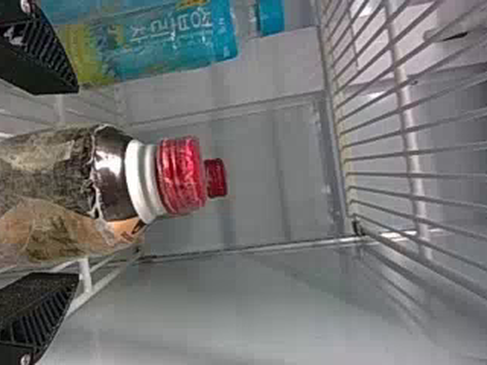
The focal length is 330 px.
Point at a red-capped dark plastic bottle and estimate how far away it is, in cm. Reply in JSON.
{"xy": [52, 196], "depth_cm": 14.6}
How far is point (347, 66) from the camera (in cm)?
35.3
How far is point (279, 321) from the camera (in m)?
0.213
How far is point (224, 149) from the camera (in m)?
0.462
